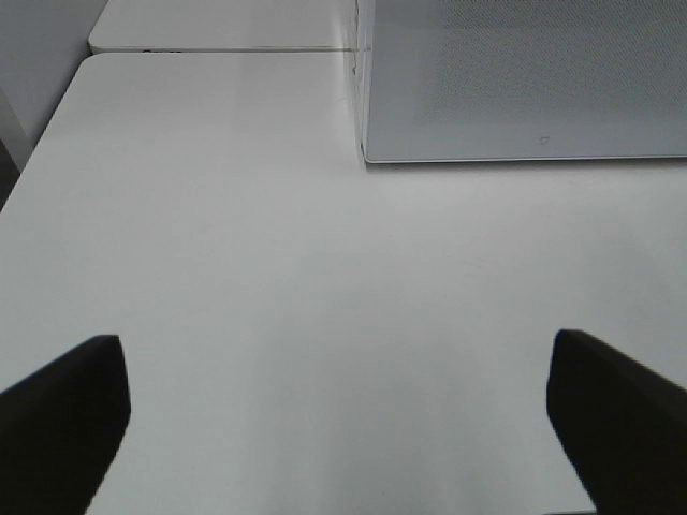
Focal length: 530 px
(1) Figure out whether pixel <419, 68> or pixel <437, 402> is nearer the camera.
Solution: pixel <437, 402>
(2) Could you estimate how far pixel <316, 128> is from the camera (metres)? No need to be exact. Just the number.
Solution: 0.57
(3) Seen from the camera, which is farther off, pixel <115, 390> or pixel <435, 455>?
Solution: pixel <435, 455>
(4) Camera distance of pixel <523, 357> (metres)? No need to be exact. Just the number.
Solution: 0.38
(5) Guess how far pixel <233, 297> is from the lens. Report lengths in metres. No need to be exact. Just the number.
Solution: 0.42
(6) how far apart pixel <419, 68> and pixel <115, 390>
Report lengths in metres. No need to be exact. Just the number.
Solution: 0.38
